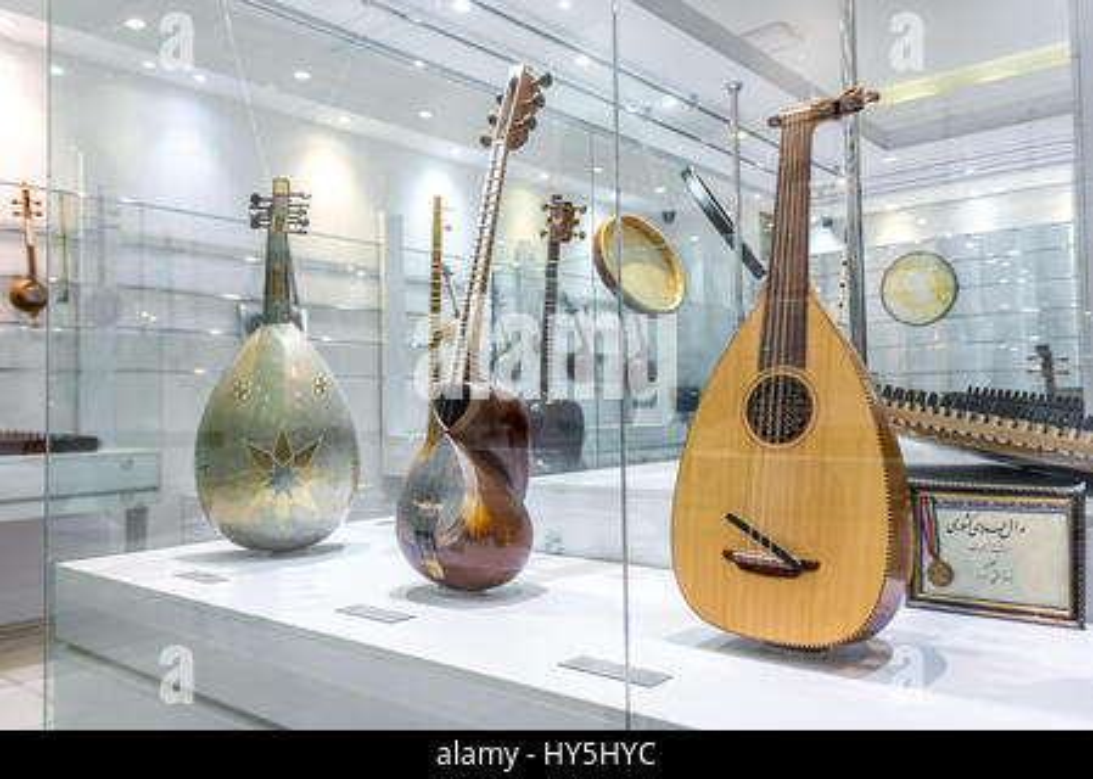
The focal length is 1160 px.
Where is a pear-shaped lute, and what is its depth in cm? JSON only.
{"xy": [278, 417], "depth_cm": 260.2}
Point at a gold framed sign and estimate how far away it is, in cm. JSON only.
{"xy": [1001, 551], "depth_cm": 197.6}
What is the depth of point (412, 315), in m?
2.563
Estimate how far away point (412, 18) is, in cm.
260.4
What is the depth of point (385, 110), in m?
2.503
